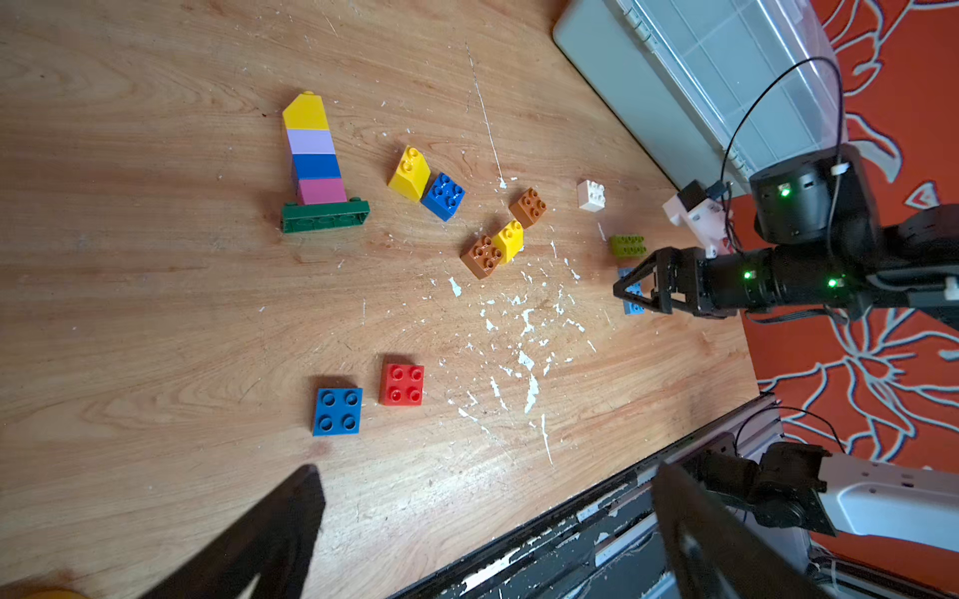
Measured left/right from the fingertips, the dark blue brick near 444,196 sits 4 centimetres to the left.
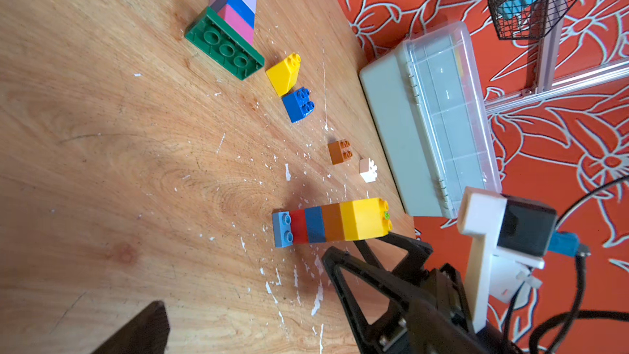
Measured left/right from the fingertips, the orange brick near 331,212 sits 4 centimetres to the right.
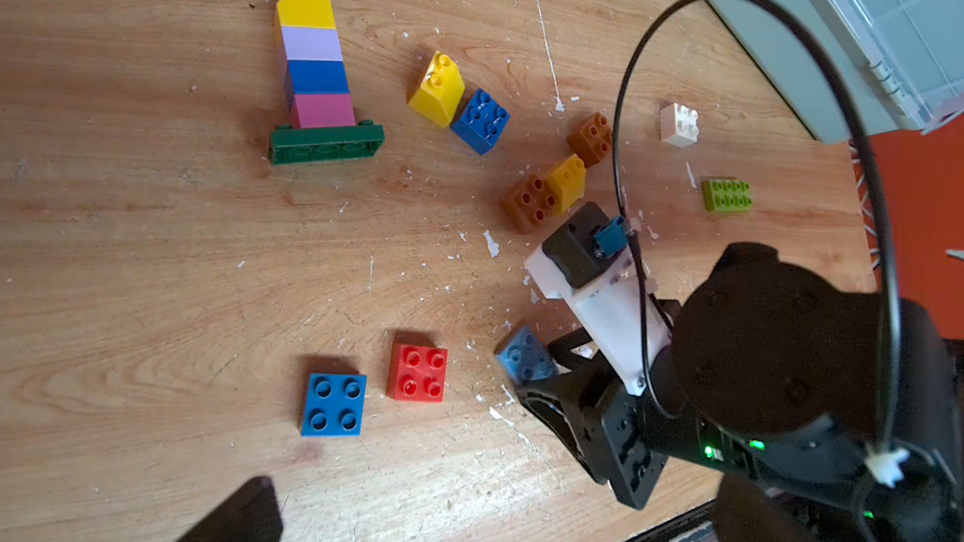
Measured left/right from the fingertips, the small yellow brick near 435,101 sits 4 centimetres to the left.
